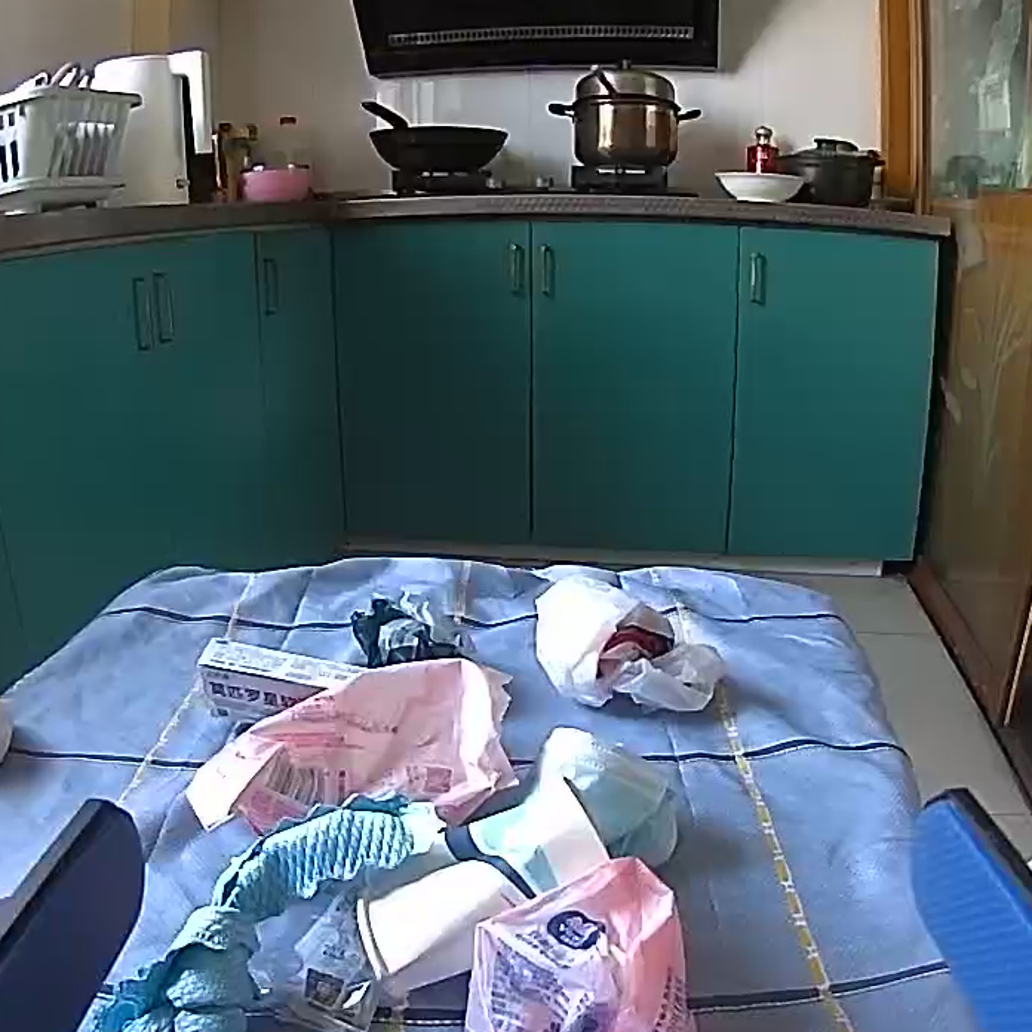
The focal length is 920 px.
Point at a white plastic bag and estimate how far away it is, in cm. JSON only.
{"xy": [623, 644], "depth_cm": 47.7}
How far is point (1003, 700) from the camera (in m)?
1.336
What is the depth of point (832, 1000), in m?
0.292
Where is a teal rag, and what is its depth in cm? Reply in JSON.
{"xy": [237, 948], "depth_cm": 27.3}
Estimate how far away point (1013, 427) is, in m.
1.363
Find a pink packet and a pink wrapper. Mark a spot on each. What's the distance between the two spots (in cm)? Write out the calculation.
Pink packet: at (586, 985), depth ≈ 24.3 cm
Pink wrapper: at (356, 748), depth ≈ 35.9 cm
Gap across the image ≈ 9.8 cm
Depth gap = 35.9 - 24.3 = 11.6 cm
Straight-line distance = sqrt(gap across the image^2 + depth gap^2) = sqrt(9.8^2 + 11.6^2) = 15.2 cm
